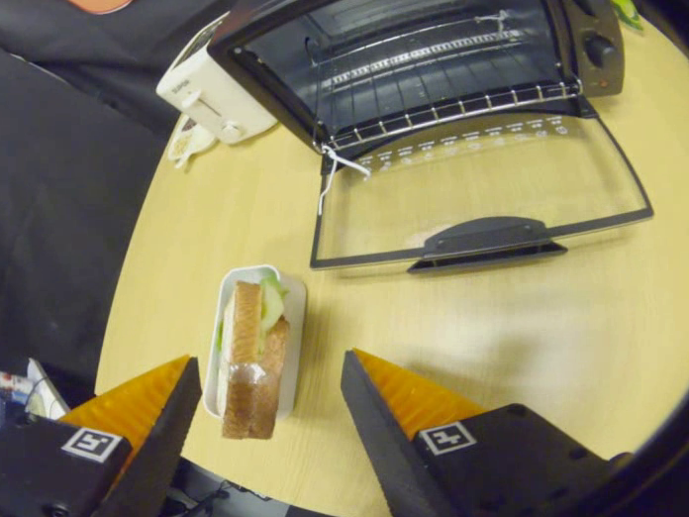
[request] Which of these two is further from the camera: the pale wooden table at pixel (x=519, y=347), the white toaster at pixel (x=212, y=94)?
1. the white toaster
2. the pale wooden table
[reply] 1
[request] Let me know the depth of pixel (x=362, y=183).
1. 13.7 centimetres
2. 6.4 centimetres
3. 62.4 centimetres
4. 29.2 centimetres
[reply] 4
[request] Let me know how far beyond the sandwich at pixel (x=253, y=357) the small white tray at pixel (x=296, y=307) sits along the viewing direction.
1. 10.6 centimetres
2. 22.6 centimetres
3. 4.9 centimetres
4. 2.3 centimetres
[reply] 1
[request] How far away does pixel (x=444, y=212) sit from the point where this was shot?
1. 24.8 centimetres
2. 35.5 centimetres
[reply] 1
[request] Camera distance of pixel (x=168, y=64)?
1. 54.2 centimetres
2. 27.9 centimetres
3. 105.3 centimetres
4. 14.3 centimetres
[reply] 1
